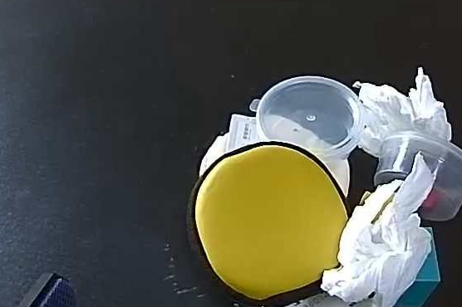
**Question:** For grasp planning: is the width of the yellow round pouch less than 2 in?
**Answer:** nope

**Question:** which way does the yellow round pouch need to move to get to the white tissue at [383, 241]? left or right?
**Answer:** right

